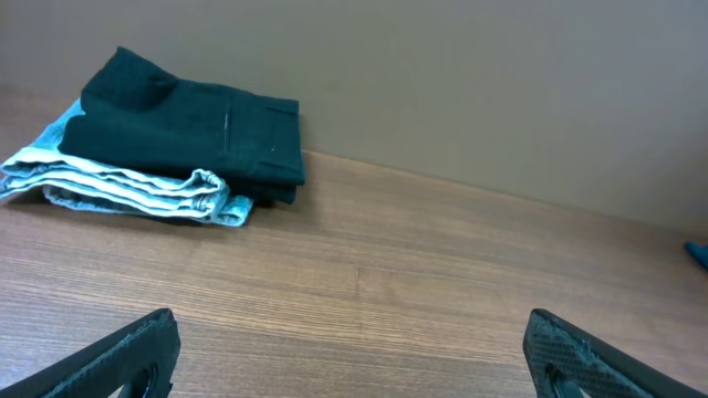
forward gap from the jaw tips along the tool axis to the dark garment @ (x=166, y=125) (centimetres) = 33.9
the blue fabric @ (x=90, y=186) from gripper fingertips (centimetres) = 34.1
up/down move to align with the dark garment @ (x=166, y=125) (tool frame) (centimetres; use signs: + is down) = 3.2
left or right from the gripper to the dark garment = left
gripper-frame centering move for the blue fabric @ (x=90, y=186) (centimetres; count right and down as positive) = [-24.5, 6.1]
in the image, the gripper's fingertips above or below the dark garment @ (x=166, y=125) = below
